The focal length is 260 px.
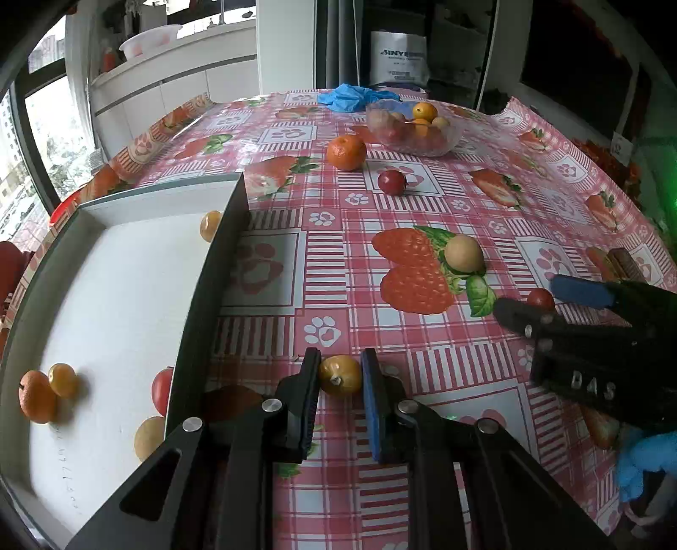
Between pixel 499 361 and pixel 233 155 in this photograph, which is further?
pixel 233 155

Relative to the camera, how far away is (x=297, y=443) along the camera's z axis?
69 millimetres

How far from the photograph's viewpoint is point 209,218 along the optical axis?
16.4cm

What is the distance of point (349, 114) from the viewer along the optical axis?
1.248ft

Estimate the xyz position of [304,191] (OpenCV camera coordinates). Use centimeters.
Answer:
(-3.3, -8.9, 22.2)

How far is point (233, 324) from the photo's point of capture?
5.60 inches

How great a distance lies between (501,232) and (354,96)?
14.83 inches

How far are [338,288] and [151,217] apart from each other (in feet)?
0.64

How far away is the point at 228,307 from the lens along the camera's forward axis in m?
0.15

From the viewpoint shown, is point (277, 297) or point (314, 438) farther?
point (277, 297)

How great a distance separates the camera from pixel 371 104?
27.7 centimetres

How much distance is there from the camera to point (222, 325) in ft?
0.46

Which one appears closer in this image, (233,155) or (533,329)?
(533,329)

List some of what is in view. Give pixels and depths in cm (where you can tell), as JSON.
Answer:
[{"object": "small yellow fruit", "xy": [64, 380]}, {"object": "cloth", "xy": [350, 99], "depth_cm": 38.4}, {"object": "orange mandarin", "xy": [36, 396]}, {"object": "pink checked strawberry-print tablecloth", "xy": [271, 339], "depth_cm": 13.8}, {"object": "small yellow-orange kumquat-like fruit", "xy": [339, 375], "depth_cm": 10.8}, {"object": "red fruit", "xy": [163, 391], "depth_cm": 9.4}]

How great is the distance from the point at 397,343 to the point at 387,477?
0.235ft

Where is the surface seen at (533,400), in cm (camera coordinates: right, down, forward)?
(11.6, 6.7, 11.6)

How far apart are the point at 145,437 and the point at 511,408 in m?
0.19

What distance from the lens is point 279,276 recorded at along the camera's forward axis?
0.16 metres
